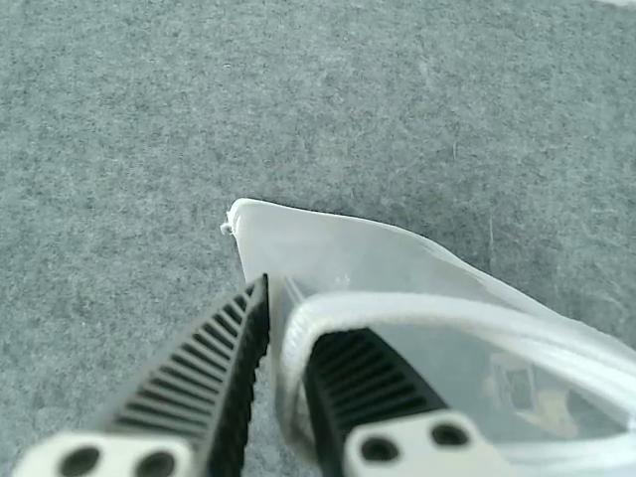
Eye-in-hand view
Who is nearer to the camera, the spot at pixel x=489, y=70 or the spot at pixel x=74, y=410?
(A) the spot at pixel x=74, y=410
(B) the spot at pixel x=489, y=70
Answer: (A) the spot at pixel x=74, y=410
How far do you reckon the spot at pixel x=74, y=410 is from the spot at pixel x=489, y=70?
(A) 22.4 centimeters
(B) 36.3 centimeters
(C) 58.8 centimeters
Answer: (B) 36.3 centimeters
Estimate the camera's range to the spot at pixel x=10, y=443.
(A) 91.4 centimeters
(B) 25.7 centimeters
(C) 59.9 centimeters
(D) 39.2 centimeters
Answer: (B) 25.7 centimeters
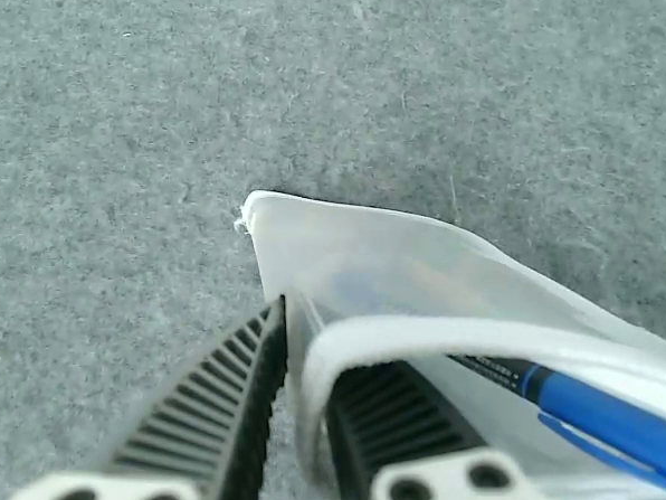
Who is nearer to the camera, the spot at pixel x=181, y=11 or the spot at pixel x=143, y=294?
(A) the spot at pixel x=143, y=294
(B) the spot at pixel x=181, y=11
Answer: (A) the spot at pixel x=143, y=294
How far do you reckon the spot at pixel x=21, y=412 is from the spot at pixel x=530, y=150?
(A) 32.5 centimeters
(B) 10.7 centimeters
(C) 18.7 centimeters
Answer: (A) 32.5 centimeters
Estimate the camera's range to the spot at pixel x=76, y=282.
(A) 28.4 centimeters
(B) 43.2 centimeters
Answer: (A) 28.4 centimeters
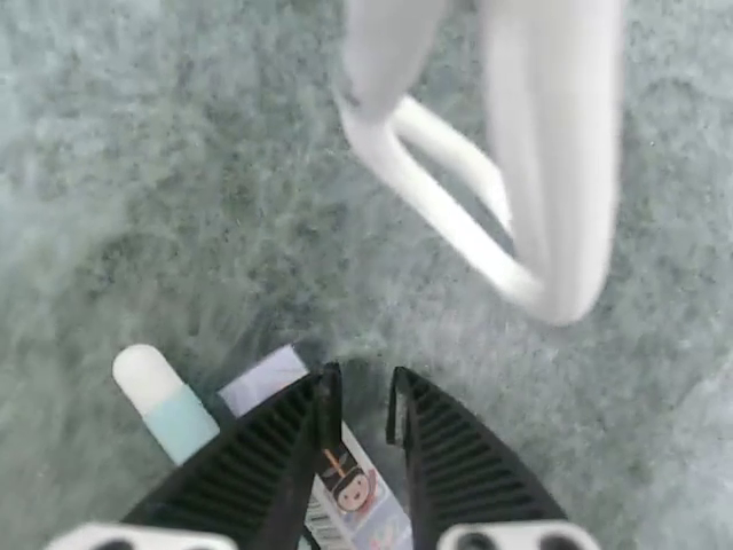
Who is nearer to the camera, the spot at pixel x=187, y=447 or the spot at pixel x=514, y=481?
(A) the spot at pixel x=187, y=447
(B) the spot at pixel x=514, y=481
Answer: (B) the spot at pixel x=514, y=481
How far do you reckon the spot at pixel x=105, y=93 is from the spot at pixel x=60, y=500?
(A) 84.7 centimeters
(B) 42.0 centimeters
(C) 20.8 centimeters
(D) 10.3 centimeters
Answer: (D) 10.3 centimeters
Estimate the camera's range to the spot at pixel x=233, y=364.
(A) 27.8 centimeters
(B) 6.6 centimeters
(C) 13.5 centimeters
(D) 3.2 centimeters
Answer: (C) 13.5 centimeters
